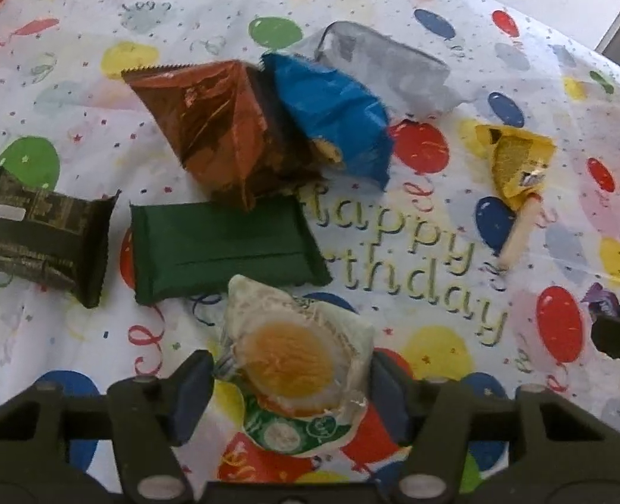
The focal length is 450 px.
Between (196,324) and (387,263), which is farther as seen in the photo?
(387,263)

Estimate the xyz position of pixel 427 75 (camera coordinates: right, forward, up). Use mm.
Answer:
(80, 278, 120)

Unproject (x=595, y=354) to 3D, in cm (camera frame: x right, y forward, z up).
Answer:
(17.8, 22.9, -6.3)

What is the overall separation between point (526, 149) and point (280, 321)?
0.698 feet

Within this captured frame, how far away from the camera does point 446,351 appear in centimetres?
20.7

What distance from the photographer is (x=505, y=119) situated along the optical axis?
33.0cm

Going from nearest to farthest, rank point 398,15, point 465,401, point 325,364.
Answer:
point 465,401 → point 325,364 → point 398,15

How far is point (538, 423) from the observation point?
7.4 cm

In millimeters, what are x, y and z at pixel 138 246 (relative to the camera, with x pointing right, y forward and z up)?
(-76, 187, 3)

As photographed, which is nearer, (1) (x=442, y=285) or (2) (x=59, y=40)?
(1) (x=442, y=285)

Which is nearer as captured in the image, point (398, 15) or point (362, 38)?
point (362, 38)

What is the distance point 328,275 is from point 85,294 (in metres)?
0.111

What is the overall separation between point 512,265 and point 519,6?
1.186 meters

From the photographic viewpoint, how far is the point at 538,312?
23.4cm

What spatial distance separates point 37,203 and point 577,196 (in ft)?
1.172

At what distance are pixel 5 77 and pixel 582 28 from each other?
1453mm

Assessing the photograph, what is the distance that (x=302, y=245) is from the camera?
0.691 feet

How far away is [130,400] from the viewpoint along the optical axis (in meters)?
0.087

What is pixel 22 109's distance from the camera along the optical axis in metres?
0.219

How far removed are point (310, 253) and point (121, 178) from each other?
0.104 meters

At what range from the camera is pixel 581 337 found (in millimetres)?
233

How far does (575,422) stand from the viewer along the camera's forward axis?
75mm

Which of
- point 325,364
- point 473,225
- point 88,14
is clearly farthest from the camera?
point 88,14
